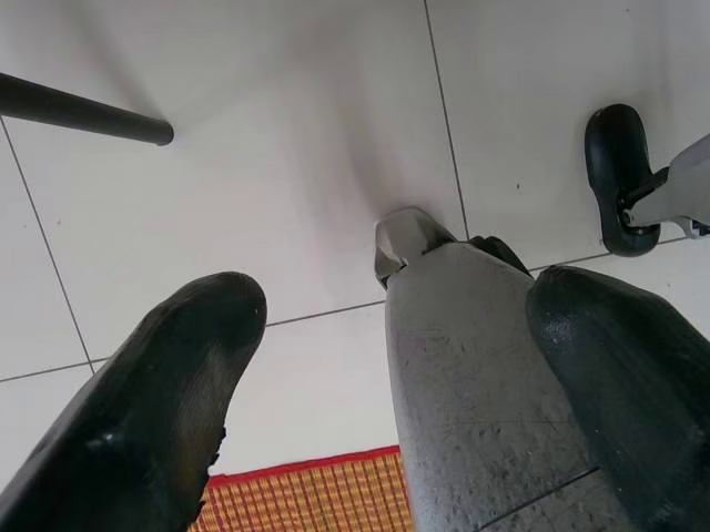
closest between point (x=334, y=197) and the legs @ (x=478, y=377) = legs @ (x=478, y=377)
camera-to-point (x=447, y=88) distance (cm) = 56
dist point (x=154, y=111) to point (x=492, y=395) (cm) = 60
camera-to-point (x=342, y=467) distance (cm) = 69
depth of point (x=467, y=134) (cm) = 57
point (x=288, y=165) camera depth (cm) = 58
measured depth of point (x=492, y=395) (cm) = 11
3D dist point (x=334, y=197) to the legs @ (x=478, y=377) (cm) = 49
